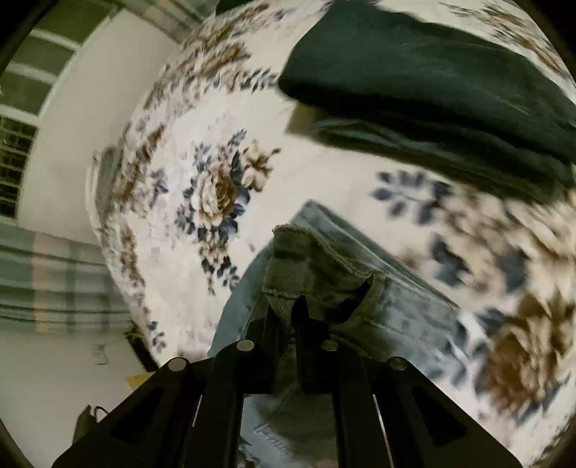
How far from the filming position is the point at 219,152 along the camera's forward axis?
0.349 m

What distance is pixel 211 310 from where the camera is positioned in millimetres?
310

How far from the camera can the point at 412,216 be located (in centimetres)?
19.0

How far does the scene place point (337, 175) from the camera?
9.32 inches

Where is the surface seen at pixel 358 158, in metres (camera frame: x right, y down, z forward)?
(0.081, -0.095, 0.226)

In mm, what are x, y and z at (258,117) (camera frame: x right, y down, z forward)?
(-45, -203, 316)

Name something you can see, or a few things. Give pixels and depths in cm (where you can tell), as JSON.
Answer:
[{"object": "bedspread", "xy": [201, 151], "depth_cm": 37.8}, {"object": "dark green garment", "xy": [432, 82], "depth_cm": 11.4}, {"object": "white wall", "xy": [82, 144]}]

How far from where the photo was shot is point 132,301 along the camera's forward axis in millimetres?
489

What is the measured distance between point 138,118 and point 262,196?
91.8 centimetres

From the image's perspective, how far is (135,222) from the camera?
0.495 meters

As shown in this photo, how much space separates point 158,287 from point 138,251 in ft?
0.458

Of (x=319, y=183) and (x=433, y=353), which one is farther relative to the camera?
(x=319, y=183)

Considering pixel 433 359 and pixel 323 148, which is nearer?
pixel 433 359

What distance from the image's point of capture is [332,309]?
134mm

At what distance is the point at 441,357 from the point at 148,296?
0.540 m

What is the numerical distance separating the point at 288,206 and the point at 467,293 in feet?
0.719

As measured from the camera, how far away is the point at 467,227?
0.519 ft

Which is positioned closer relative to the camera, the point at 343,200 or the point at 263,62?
the point at 343,200
